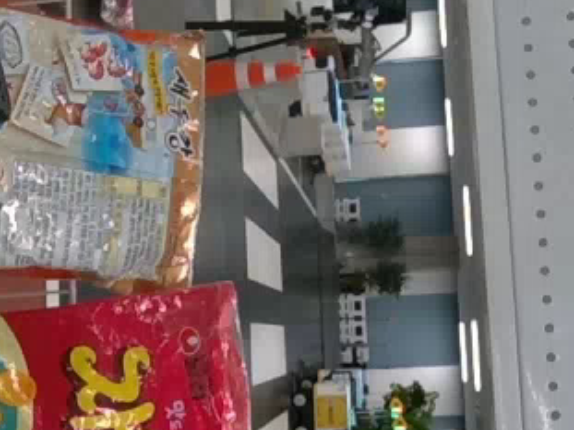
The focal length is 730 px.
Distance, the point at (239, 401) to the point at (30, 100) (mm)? Roughly 204 mm.
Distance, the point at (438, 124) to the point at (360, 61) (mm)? Roughly 1121 mm.
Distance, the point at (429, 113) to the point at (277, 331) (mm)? Roughly 3314 mm.
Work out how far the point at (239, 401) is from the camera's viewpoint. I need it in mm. Roughly 420 mm.
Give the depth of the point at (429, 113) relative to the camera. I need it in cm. Roughly 820.3 cm.
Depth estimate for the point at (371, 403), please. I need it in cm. Roughly 789.9 cm.
